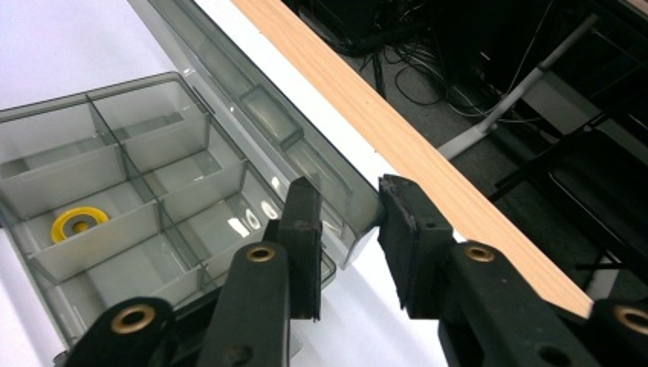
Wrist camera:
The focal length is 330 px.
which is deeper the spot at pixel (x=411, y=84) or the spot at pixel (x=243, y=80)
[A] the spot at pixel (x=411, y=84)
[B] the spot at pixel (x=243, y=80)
[A] the spot at pixel (x=411, y=84)
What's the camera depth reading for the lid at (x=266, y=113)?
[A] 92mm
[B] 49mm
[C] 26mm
[A] 92mm
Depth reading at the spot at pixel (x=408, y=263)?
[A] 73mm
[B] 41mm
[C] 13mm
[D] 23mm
[A] 73mm
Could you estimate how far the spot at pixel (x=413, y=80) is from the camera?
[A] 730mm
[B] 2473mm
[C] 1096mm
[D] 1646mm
[D] 1646mm
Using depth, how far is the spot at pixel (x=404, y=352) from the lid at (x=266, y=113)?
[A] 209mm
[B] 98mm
[A] 209mm
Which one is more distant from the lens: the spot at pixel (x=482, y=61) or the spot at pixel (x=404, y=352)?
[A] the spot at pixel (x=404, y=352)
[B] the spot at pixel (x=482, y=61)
[B] the spot at pixel (x=482, y=61)
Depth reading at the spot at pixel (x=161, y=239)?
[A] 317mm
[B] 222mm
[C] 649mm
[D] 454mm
[B] 222mm
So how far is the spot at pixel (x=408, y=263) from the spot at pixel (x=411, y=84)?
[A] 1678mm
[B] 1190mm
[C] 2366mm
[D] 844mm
[A] 1678mm
